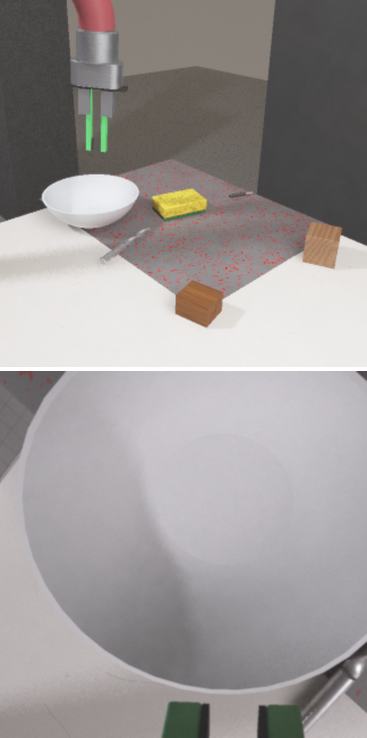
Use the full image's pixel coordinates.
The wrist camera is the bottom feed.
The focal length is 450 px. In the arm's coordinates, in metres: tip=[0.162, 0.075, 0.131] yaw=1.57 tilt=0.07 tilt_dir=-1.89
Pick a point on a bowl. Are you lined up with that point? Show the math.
Bowl: at (219, 520)
Spot straight below the gripper: (255, 525)
Error right in the image: about -0.020 m
Error up in the image: about 0.002 m
Image right, in the arm's axes = (cos(yaw), sin(yaw)) = (cos(1.57), sin(1.57)) = (0.001, 1.000)
Image up, in the arm's axes = (-sin(yaw), cos(yaw)) = (-1.000, 0.001)
Move = error right * image right + error up * image up = -0.020 * (0.001, 1.000) + 0.002 * (-1.000, 0.001) = (-0.002, -0.020) m
Goal = tip + move = (0.162, 0.075) + (-0.002, -0.020) = (0.160, 0.055) m
Distance to move = sqrt((-0.002)^2 + (-0.020)^2) = 0.02010 m
Lined up (within 0.02 m)? 0.02010 >= 0.02, so no
